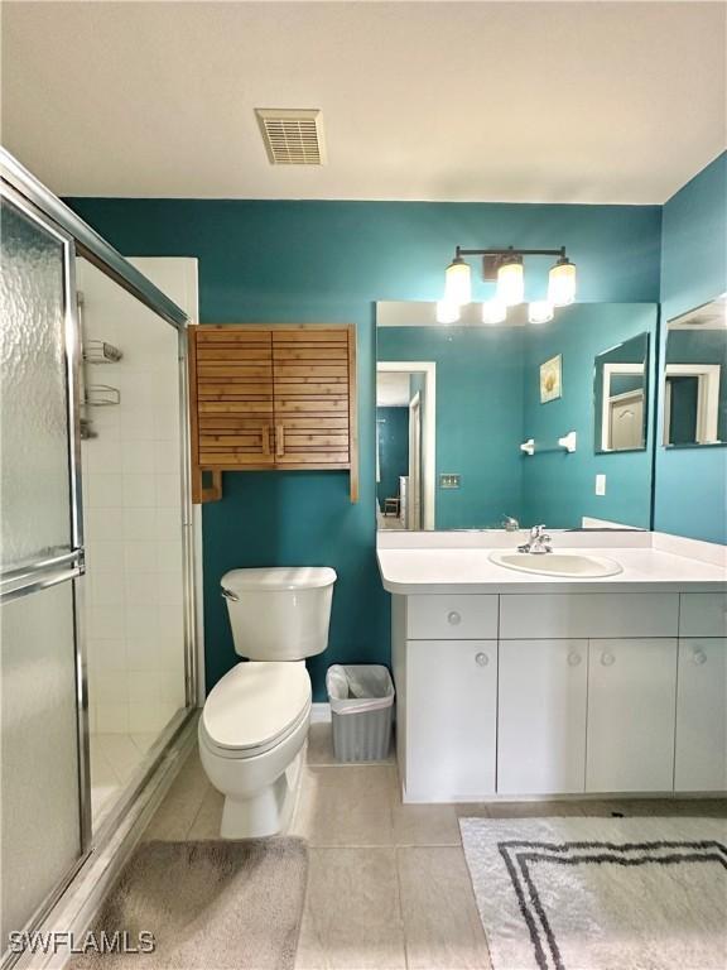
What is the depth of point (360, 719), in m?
1.656
